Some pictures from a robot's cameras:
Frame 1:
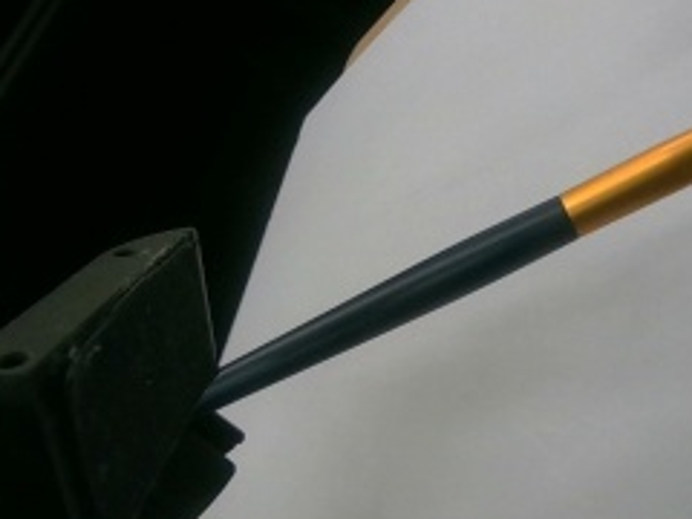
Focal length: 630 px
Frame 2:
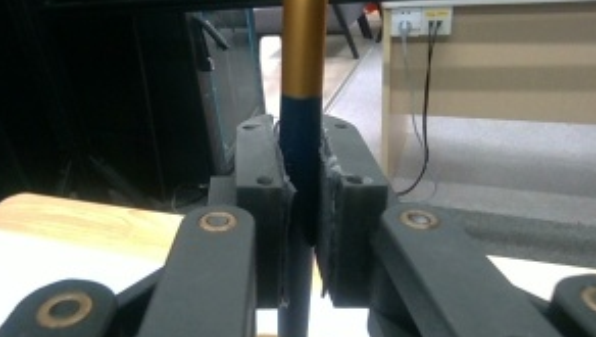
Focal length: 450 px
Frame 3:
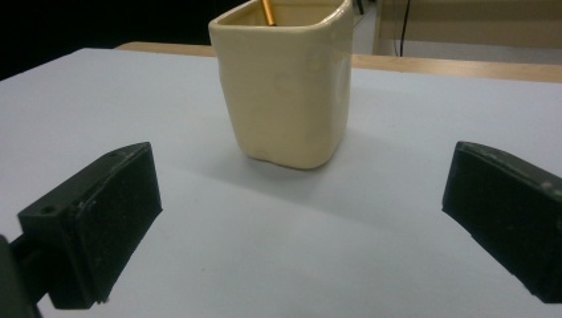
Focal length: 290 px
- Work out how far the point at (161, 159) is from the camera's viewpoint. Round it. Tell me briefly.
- Estimated at 27 cm.
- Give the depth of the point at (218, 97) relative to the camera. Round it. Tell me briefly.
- Roughly 35 cm.
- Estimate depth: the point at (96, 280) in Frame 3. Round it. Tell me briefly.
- That's 6 cm.
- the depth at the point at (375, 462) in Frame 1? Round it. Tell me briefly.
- I'd say 26 cm.
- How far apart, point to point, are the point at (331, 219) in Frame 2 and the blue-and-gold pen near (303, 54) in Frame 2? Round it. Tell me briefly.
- I get 3 cm.
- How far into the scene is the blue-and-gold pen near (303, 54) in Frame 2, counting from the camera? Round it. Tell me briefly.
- That's 9 cm.
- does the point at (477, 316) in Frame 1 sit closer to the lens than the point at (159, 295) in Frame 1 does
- no
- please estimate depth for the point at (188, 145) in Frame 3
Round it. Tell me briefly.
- I'd estimate 28 cm.
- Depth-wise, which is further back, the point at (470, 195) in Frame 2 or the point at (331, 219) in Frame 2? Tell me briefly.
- The point at (470, 195) in Frame 2 is farther.
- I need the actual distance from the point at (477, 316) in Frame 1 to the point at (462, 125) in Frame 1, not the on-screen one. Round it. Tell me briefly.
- 12 cm or so.
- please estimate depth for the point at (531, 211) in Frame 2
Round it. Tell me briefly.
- Around 157 cm.
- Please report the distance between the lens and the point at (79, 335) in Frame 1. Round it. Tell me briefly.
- I'd estimate 7 cm.
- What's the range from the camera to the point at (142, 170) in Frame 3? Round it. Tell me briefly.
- The depth is 8 cm.
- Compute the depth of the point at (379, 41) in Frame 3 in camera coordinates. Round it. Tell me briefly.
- 145 cm or so.
